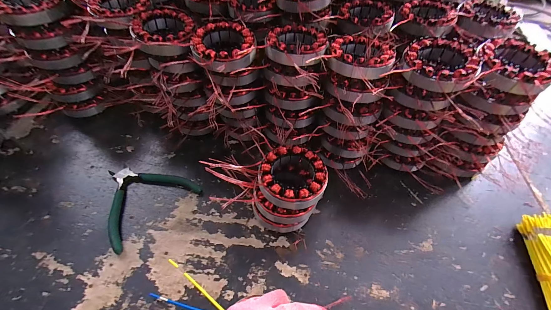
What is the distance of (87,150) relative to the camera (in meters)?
0.44

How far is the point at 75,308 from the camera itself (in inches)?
11.12

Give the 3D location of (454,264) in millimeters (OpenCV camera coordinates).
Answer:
(244, 149, 333)

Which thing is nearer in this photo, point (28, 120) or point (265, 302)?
point (265, 302)

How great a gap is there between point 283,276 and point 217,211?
0.439 feet

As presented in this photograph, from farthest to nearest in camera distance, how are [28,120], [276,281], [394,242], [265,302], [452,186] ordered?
[28,120] → [452,186] → [394,242] → [276,281] → [265,302]

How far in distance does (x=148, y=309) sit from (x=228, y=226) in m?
0.13

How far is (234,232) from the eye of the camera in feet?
1.15

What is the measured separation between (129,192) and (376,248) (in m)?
0.38

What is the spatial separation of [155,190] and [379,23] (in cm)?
43.8

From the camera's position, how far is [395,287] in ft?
1.02

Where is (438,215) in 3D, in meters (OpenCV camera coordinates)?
(0.252, 0.094, 0.378)

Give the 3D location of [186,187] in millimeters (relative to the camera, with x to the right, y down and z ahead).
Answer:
(-143, 52, 395)

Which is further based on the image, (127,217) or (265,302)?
(127,217)

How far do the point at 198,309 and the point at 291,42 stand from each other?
37.9cm

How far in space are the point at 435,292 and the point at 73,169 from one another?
56.1 centimetres

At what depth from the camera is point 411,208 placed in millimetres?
385

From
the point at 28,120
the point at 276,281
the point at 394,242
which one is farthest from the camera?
the point at 28,120

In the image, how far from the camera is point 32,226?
346 millimetres

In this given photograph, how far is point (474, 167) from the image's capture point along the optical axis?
39.3 cm

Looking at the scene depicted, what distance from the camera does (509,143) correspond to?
1.517 ft

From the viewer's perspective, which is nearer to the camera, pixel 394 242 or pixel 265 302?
pixel 265 302

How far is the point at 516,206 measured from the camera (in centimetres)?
38.8
